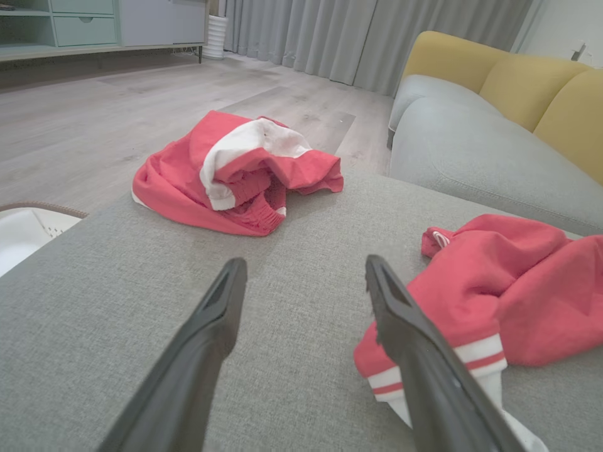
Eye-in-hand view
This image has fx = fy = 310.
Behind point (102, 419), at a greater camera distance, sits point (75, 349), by 1.0 inches.
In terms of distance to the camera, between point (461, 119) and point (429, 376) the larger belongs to point (461, 119).
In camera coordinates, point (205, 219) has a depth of 10.8 inches.
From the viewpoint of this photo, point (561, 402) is 7.7 inches away.
